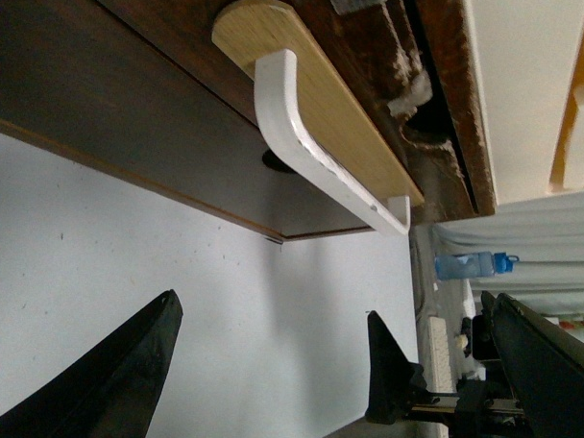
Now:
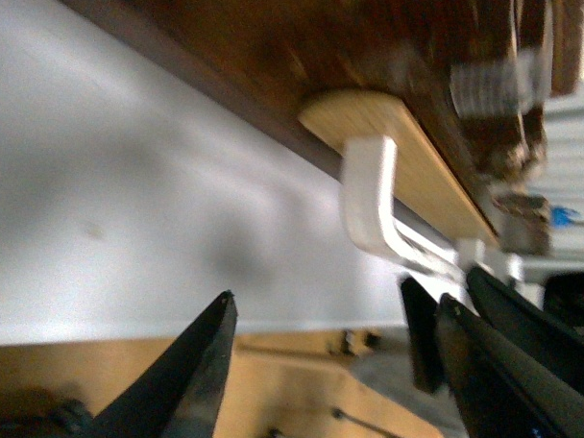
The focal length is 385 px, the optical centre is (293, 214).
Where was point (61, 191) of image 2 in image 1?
out of view
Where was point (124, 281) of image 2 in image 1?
out of view
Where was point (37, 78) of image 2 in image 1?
out of view
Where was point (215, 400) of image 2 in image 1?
on the gripper
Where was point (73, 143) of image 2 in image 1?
out of view
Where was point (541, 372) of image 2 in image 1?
on the gripper
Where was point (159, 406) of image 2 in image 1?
on the gripper
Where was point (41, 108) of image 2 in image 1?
out of view
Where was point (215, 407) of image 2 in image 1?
on the gripper
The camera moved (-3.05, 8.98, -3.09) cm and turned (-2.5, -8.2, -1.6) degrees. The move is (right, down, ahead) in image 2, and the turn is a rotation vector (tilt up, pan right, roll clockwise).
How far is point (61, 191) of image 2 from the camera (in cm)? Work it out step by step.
Match in image 1: out of view, so can't triangulate
Depth ~ 18.0 cm
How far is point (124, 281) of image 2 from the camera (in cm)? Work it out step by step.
Match in image 1: out of view, so can't triangulate
Depth ~ 20.3 cm
